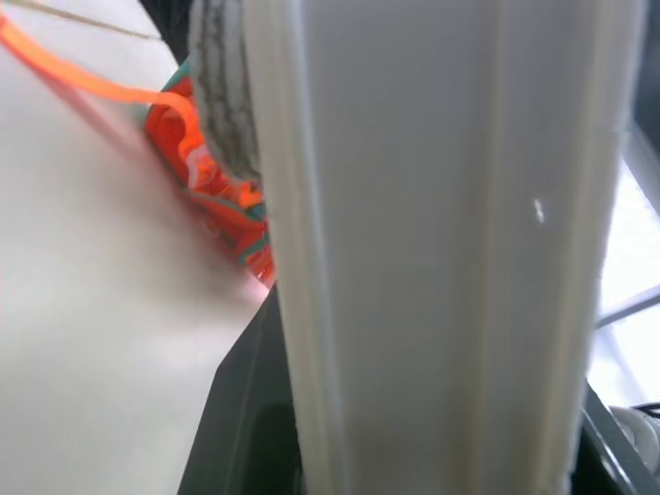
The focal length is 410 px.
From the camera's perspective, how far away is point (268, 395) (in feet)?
0.20

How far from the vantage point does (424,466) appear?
0.06 metres

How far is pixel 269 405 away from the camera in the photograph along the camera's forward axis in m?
0.06

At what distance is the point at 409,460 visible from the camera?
0.06 meters

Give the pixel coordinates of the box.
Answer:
[443, 249]

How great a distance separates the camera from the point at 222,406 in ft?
0.19
